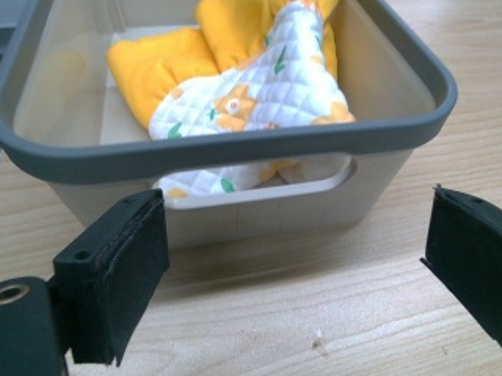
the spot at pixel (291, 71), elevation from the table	80 mm
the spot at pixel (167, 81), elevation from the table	43 mm
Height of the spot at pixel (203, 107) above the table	41 mm
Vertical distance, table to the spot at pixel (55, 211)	0 mm
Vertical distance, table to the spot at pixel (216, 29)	58 mm
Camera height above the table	176 mm
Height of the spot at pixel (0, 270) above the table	0 mm
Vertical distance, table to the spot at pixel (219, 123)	42 mm
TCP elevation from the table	83 mm
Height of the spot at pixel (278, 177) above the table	29 mm
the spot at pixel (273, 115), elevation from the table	66 mm
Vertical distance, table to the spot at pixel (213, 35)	57 mm
